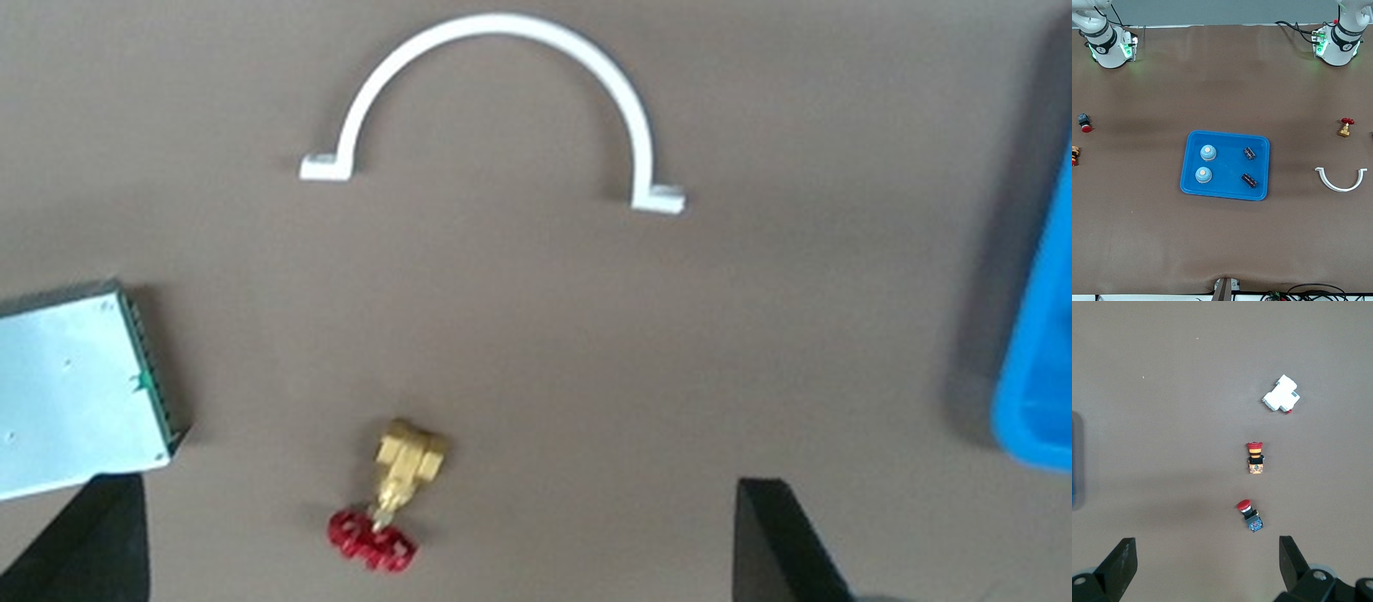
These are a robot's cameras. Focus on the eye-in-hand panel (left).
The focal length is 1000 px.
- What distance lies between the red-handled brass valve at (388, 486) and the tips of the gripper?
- Approx. 40.7 cm.
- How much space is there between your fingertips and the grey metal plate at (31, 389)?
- Approx. 43.0 cm.
